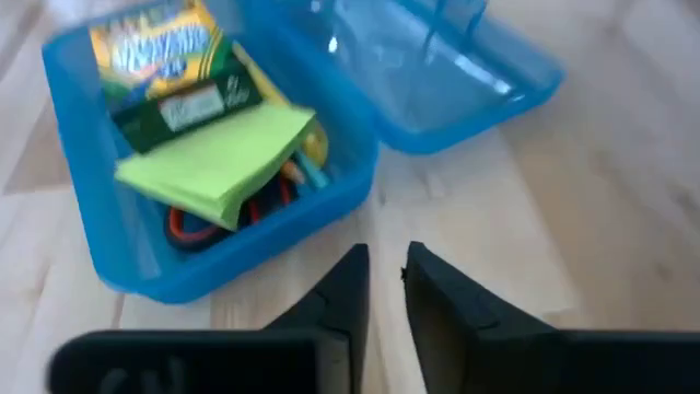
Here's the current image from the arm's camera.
- What's the 3D distance point x=103, y=48 to point x=296, y=258? A rough figure will do.
- 164 mm
- Give the pixel coordinates of a yellow-green crayon box.
- x=164, y=66
- how far away is point x=299, y=137 from the camera in this shot
A rough figure will do.
- 194 mm
